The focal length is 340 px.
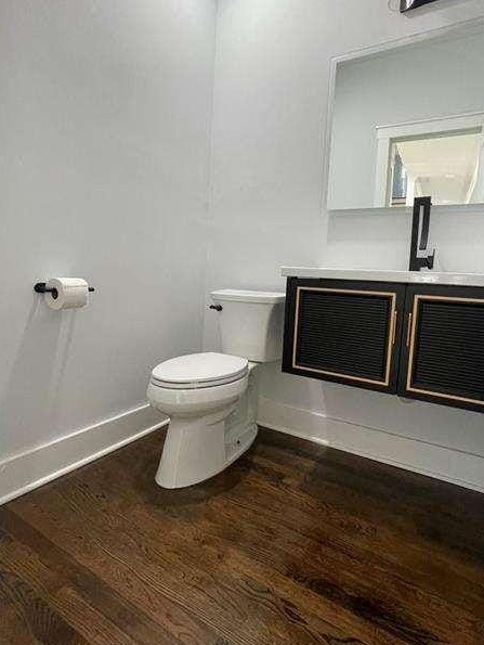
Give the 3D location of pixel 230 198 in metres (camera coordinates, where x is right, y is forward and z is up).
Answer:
(-0.07, 2.00, 0.73)

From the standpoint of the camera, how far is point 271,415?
1969mm

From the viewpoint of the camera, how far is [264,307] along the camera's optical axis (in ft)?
5.38

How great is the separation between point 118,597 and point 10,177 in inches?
52.7

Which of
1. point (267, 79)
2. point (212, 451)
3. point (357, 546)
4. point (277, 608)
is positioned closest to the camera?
point (277, 608)

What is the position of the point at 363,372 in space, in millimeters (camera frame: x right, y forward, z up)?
(465, 1308, -186)

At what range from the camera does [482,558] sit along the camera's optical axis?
3.69 feet

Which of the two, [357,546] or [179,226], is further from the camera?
[179,226]

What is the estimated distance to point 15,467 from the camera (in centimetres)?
135

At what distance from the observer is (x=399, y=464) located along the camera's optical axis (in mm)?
1621

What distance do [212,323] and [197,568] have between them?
130cm

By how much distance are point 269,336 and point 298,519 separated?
2.50 ft

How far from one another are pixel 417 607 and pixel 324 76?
212 cm

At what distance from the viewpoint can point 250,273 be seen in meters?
1.96

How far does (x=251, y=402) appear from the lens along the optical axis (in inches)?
72.1

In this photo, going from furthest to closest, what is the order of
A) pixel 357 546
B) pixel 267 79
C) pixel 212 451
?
pixel 267 79 → pixel 212 451 → pixel 357 546

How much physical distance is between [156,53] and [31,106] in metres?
0.76

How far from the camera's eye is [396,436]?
1.61 m

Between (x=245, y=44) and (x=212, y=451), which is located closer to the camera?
(x=212, y=451)

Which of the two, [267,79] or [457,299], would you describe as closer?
[457,299]

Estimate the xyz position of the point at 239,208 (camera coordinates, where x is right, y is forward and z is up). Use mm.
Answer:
(-9, 1973, 666)

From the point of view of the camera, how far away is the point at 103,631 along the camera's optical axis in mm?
891

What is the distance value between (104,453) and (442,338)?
4.94ft
